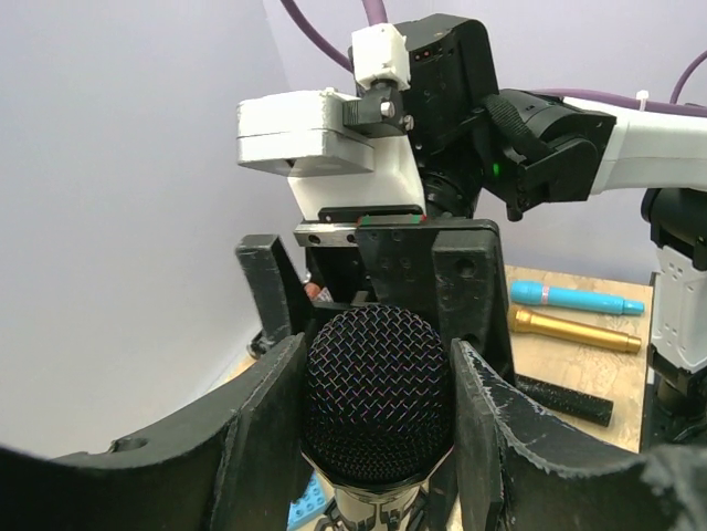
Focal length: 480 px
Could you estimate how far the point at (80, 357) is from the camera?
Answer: 71.8 cm
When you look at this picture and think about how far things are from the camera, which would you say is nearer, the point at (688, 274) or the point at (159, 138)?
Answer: the point at (688, 274)
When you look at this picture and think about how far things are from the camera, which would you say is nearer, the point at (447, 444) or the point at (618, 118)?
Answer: the point at (447, 444)
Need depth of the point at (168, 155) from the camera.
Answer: 79.5 cm
